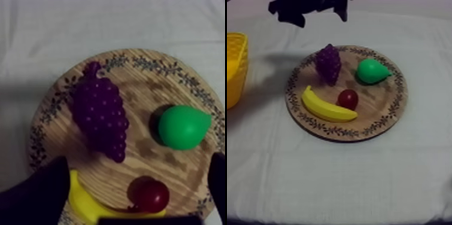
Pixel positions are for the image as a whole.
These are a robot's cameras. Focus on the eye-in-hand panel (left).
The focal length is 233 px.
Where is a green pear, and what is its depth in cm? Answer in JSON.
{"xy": [184, 126], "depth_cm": 30.9}
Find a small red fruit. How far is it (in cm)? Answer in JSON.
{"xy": [150, 194], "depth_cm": 30.5}
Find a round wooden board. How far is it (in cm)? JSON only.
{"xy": [142, 66], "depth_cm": 35.2}
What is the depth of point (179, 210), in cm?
35.4
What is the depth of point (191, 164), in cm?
36.9
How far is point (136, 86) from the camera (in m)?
0.354
